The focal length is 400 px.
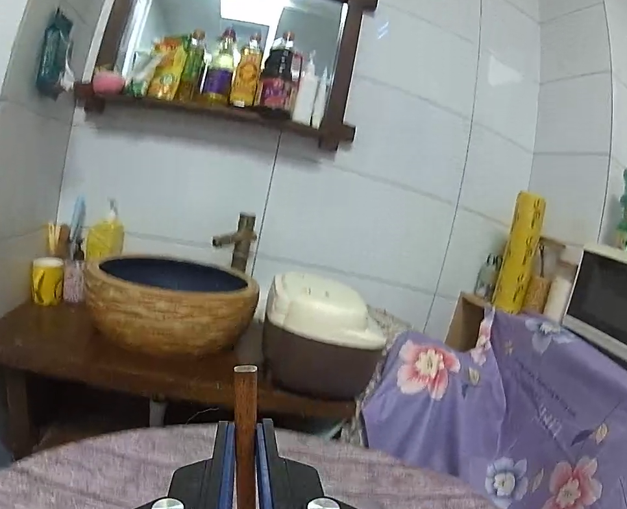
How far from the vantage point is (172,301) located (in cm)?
65.7

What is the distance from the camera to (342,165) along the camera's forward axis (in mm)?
1140

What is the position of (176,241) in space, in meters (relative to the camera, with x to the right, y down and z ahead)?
(-0.376, -0.043, 1.060)

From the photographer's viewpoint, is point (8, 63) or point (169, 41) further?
point (169, 41)

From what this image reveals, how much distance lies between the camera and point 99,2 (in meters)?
0.872

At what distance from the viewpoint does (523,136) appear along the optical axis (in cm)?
126.5

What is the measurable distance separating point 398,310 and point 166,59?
3.274 ft

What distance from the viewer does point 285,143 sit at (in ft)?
3.590

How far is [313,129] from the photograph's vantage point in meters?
1.026

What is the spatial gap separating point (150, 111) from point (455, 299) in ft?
3.632

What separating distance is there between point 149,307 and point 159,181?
1.642ft

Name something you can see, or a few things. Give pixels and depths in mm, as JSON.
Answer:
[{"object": "brown wooden chopstick", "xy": [245, 414], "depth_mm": 108}]

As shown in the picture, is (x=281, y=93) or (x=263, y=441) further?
(x=281, y=93)

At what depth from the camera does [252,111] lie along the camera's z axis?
0.975 meters

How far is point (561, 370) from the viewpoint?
0.793m

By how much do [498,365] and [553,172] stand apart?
2.281 feet

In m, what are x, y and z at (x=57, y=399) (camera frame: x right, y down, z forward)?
(-0.611, 0.332, 0.763)

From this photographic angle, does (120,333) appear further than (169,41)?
No
